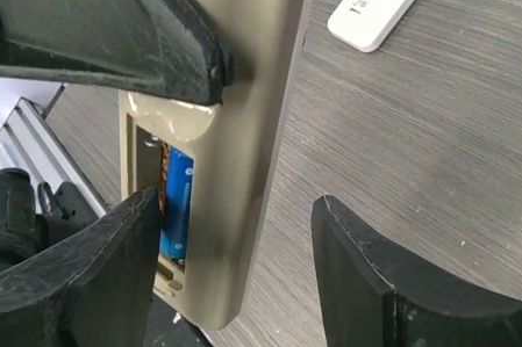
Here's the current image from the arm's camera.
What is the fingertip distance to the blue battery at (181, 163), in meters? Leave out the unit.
0.028
